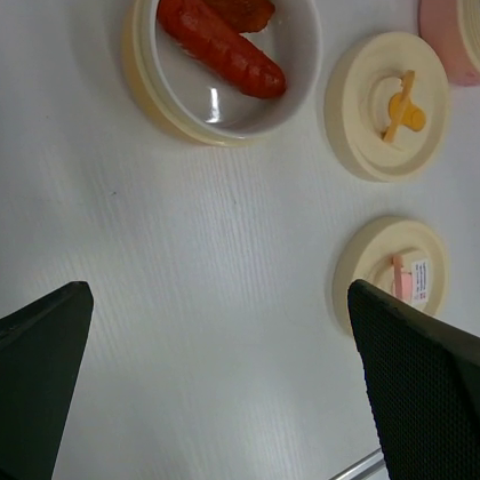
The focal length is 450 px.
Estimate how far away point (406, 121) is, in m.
0.352
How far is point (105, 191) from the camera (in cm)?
28.1
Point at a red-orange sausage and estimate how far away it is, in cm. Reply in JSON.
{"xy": [188, 20], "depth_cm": 23.4}
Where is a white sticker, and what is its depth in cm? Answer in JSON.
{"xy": [421, 268], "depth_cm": 38.5}
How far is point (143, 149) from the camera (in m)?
0.287
